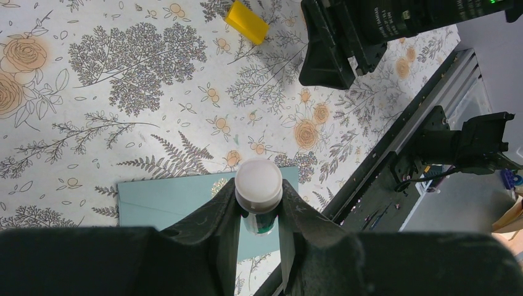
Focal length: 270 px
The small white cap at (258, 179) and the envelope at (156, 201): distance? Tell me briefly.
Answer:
It's about 20.2 cm.
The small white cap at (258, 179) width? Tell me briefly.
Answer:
The small white cap at (258, 179): about 1.9 cm.
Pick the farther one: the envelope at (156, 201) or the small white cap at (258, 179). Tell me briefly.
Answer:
That's the envelope.
